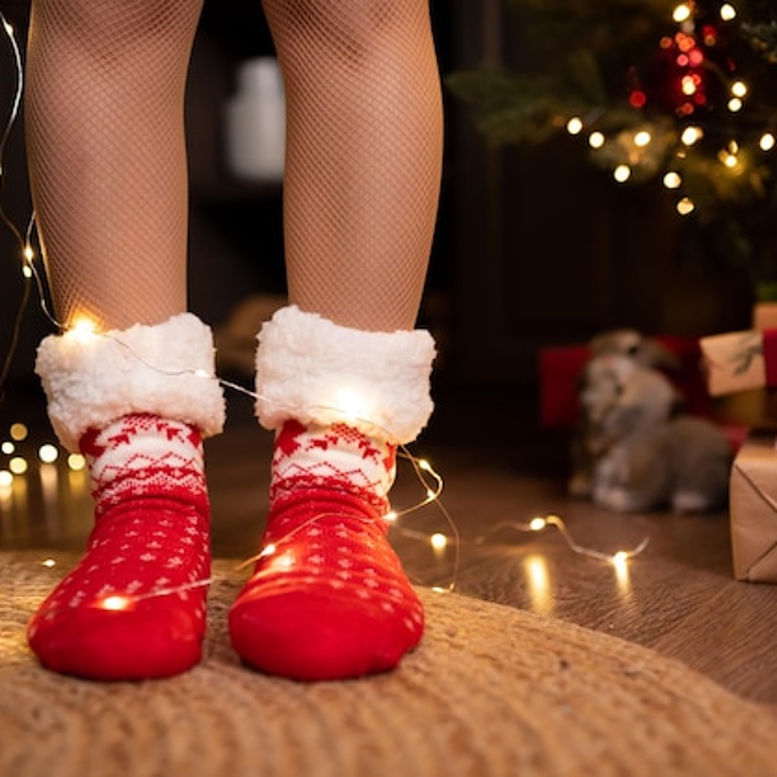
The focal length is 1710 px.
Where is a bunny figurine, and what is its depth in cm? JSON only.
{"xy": [644, 435], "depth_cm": 148.1}
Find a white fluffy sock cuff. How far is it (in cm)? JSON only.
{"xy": [131, 376], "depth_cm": 104.4}
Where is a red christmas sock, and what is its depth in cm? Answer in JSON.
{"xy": [134, 560], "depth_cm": 99.8}
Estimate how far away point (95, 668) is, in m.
0.93
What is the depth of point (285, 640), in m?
0.93
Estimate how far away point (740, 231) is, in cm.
162.2
